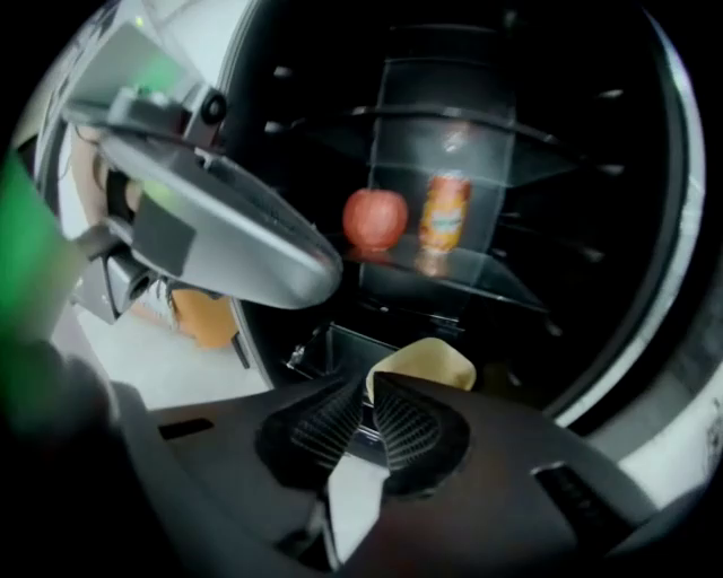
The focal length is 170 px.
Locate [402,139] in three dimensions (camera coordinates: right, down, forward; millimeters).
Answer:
(73, -279, 259)

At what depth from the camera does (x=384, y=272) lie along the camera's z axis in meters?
0.40

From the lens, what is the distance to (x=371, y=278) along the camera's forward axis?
41.5cm

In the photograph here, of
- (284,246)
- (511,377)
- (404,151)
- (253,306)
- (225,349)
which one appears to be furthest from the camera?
(225,349)

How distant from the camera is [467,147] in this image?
0.742 ft

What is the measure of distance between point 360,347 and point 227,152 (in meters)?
0.35

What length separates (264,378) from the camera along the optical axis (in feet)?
0.76

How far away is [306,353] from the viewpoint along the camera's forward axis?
0.978 feet

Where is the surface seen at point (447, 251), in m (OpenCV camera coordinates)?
(0.122, -0.052, 0.230)

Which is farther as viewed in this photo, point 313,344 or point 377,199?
point 313,344

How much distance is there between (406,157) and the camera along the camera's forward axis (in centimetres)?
27.1

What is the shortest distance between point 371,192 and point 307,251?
147mm

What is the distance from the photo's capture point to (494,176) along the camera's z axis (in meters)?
0.23

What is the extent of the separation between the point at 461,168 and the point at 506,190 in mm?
90

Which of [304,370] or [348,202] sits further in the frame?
[304,370]

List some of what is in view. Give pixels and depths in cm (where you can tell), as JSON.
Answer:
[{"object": "glass shelf", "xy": [486, 272]}, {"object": "red apple", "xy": [375, 220], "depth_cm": 17.3}, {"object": "orange drink can", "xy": [443, 211], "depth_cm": 19.8}, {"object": "cream-yellow container", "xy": [428, 360]}]

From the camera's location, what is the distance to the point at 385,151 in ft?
0.92

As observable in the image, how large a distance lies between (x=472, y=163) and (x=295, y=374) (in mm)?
499
